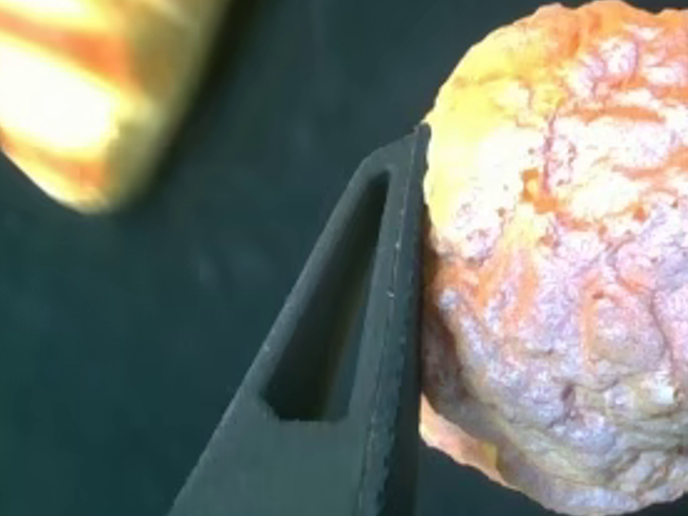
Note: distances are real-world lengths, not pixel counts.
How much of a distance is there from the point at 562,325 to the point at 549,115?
0.03 metres

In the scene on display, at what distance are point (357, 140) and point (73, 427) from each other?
10.9 centimetres

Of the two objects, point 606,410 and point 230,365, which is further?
point 230,365

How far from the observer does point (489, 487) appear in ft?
0.65

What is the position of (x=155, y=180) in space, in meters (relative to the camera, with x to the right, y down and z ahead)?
(-0.046, -0.020, 0.217)

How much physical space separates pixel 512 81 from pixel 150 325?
0.468 feet

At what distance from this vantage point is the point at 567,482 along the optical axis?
0.362ft

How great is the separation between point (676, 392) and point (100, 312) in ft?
0.55

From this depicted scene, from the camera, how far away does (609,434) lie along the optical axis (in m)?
0.10

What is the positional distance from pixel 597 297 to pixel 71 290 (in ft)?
0.55

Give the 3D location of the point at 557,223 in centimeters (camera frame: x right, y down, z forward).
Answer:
(2.5, -0.4, 9.4)

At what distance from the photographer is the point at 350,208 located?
0.11 meters

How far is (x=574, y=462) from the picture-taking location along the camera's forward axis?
0.10 meters

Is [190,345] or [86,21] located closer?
[86,21]

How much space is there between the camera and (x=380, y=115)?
7.65 inches

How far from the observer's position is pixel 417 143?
11.5 cm

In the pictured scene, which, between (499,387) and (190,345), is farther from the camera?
(190,345)

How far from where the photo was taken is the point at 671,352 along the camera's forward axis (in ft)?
0.30

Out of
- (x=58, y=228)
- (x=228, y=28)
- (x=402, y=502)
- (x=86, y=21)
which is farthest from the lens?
(x=58, y=228)

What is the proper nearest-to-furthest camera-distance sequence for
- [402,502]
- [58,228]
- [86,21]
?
[402,502] → [86,21] → [58,228]

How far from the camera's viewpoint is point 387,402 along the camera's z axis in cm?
8.5

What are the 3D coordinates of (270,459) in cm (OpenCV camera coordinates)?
(-0.6, 1.9, 8.0)

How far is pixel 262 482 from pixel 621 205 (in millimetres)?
49
